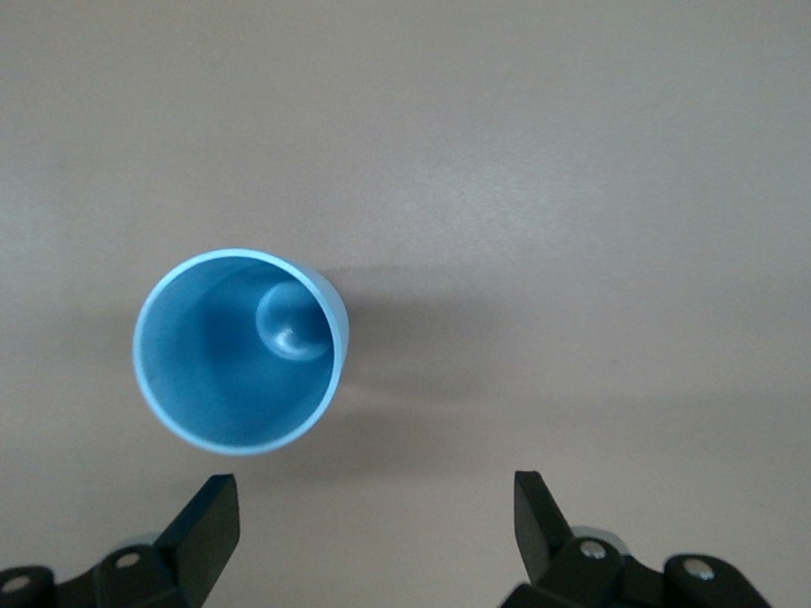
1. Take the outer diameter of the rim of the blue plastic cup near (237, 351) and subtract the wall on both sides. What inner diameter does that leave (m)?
0.071
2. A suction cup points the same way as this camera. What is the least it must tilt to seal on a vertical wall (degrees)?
85
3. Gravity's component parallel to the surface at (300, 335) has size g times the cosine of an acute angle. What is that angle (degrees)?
89
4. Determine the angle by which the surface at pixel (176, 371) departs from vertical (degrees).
5
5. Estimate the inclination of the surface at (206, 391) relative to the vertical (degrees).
6
